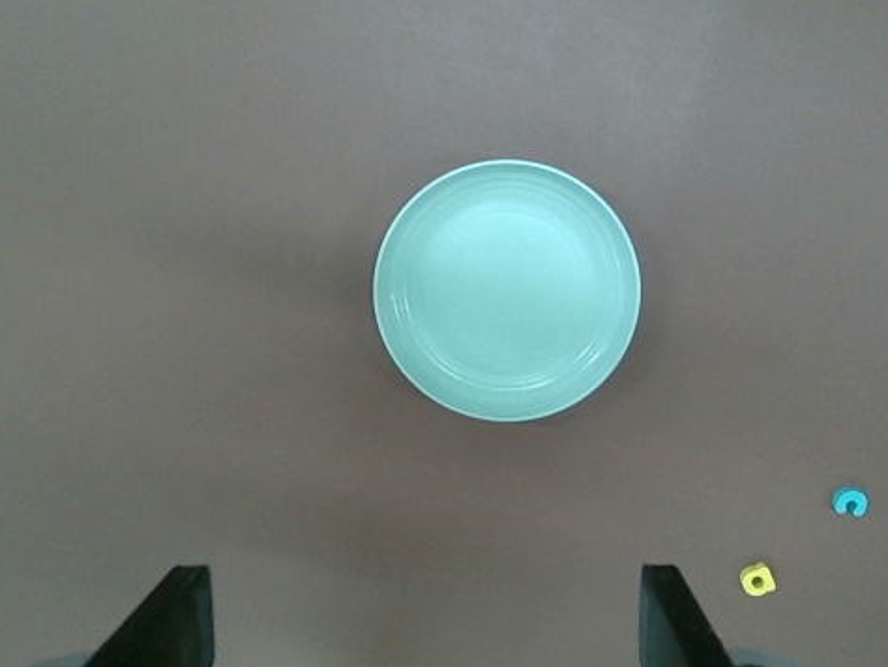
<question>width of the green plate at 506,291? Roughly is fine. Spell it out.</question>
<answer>twenty centimetres</answer>
